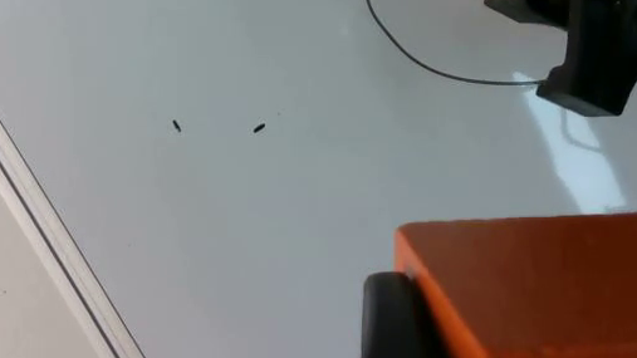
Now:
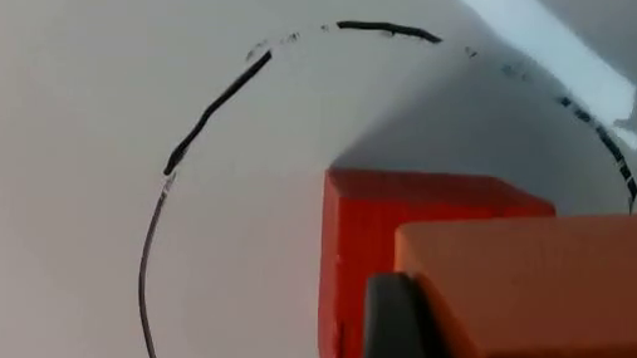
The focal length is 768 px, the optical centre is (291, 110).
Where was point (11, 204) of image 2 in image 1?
out of view
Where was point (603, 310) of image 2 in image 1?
on the gripper
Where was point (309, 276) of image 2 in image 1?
out of view
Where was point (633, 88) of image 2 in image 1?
out of view
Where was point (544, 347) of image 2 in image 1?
on the gripper
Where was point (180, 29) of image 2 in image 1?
out of view
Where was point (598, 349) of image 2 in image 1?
on the gripper
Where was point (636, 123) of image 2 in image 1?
out of view
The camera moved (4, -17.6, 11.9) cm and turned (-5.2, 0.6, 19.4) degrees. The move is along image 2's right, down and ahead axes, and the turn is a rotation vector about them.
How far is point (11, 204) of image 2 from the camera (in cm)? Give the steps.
Same point in image 1: out of view, so can't triangulate
Depth ≈ 22.5 cm
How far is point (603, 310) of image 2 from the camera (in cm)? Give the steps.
Same point in image 1: it moves with the camera, so can't triangulate
Depth ≈ 9.3 cm
